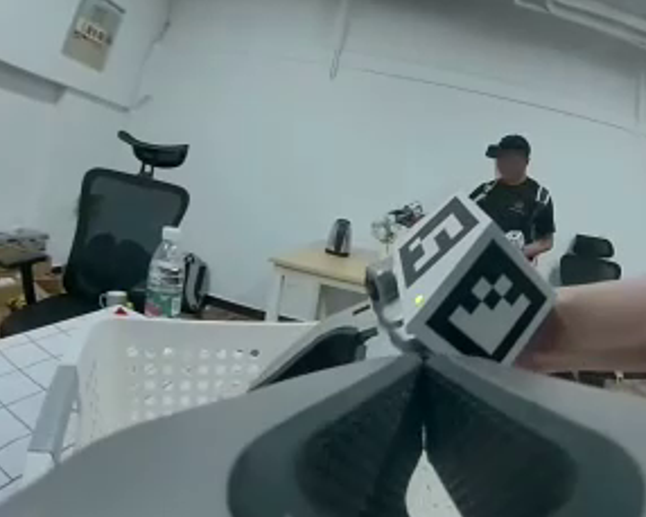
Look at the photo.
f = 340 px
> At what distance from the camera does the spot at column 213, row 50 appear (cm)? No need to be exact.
Around 269 cm.
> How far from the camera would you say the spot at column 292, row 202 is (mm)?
Around 2709 mm.
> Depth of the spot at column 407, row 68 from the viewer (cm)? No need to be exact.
Around 234 cm.
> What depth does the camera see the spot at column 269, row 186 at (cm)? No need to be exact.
Around 273 cm.
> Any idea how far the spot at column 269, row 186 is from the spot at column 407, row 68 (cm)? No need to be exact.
Around 145 cm.
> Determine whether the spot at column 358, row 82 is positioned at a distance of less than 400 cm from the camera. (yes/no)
Yes.
